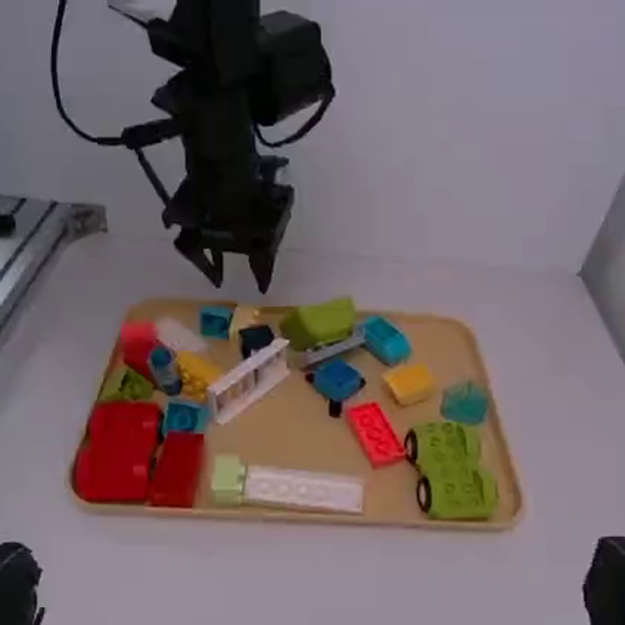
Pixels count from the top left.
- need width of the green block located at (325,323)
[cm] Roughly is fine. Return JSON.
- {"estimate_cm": 4}
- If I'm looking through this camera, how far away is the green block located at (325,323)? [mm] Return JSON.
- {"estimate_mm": 561}
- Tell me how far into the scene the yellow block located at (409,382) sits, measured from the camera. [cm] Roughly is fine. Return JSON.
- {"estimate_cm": 56}
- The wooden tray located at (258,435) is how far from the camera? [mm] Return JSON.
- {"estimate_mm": 523}
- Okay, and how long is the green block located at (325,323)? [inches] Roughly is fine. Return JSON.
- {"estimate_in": 3}
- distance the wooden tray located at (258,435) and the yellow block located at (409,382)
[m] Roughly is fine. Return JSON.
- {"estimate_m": 0.15}
